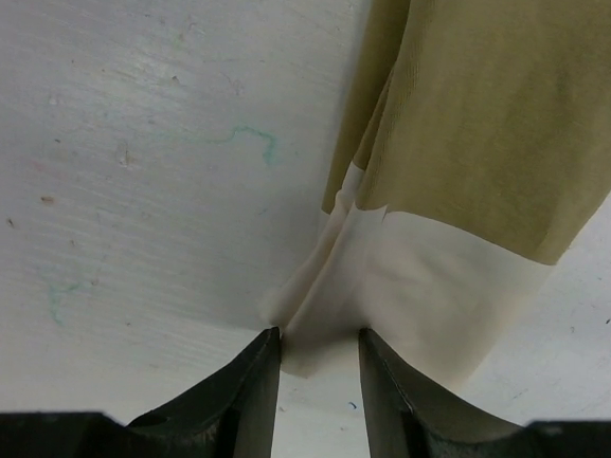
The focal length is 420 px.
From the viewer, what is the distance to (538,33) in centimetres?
9.8

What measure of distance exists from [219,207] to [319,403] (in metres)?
0.120

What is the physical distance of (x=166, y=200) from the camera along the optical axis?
0.130 metres

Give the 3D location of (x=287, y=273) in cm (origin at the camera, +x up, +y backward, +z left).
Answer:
(-1.6, -14.9, 0.6)

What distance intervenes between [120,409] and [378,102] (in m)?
0.188

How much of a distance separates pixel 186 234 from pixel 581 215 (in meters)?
0.125

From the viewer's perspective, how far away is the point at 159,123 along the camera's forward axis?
11.5 centimetres

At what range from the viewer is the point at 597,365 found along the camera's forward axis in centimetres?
18.8

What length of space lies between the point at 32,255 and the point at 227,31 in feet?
0.332

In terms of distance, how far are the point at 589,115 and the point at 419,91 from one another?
48mm

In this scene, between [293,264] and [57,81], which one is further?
[293,264]

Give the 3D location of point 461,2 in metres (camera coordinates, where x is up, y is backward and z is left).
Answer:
(0.052, -0.094, -0.035)

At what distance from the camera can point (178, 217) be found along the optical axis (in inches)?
5.27

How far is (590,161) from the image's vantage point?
115 mm

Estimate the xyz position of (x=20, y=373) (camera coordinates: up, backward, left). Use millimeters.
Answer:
(-63, -183, 124)

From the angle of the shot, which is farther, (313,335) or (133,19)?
(313,335)

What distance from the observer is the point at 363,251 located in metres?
0.130

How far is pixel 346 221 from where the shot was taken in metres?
0.125

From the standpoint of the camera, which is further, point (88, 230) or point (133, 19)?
point (88, 230)

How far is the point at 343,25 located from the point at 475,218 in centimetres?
6.7

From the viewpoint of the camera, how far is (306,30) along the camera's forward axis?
102mm
